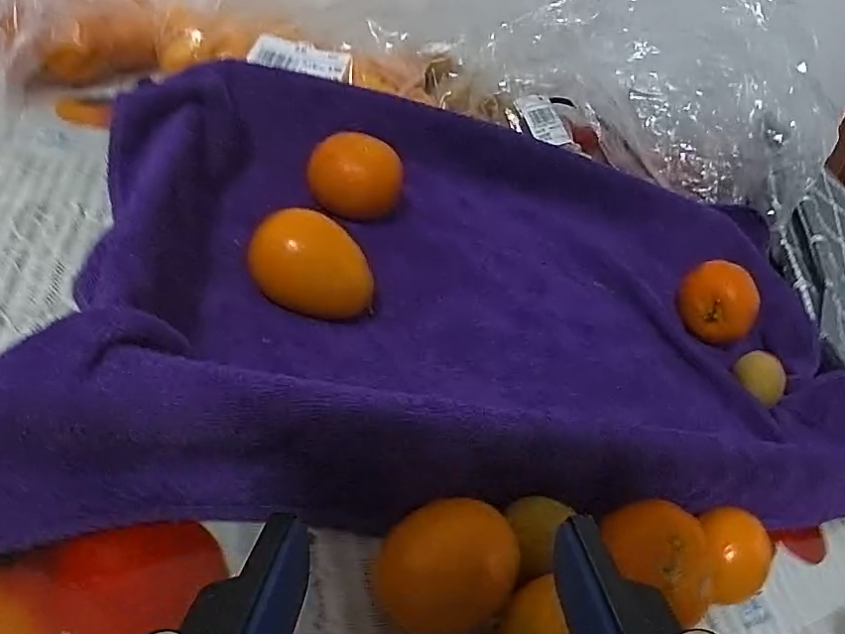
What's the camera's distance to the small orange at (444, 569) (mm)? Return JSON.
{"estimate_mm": 128}
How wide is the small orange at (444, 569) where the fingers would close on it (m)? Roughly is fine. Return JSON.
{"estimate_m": 0.04}
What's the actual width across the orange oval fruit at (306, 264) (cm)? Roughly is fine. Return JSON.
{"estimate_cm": 4}
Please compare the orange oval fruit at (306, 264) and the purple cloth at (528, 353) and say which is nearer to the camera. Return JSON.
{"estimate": "orange oval fruit"}
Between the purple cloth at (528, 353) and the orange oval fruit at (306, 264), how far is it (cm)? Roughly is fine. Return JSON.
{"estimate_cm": 9}
